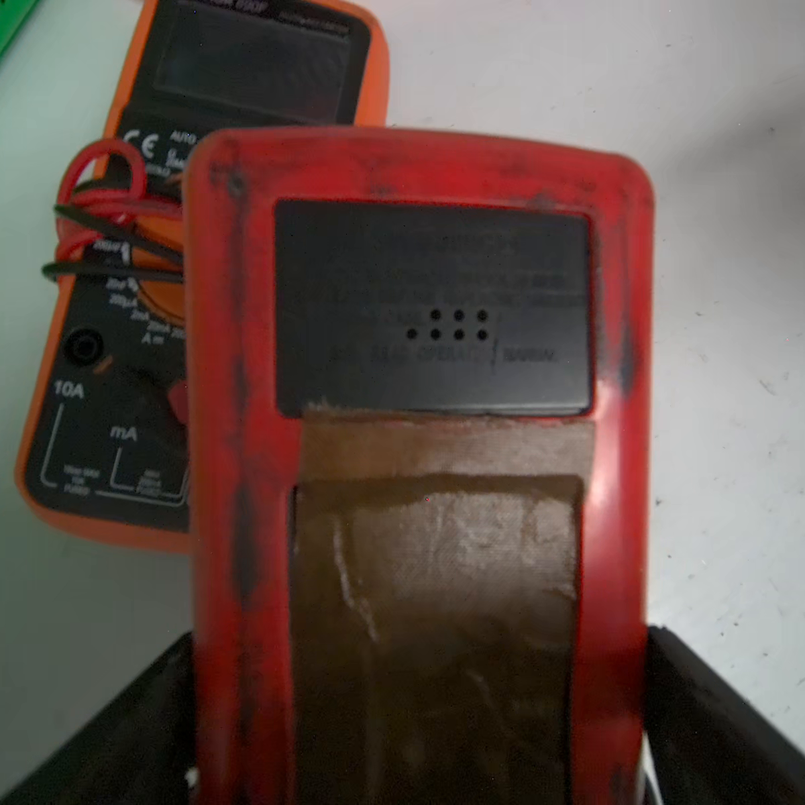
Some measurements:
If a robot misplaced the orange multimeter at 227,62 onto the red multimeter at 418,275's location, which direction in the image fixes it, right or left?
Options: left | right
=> left
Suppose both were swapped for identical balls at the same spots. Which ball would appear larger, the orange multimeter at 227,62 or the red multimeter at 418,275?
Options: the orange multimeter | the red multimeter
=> the red multimeter
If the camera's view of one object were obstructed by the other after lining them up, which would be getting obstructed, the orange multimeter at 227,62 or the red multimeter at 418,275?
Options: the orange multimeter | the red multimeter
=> the orange multimeter
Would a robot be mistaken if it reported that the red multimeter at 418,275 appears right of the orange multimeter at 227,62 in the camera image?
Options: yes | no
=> no
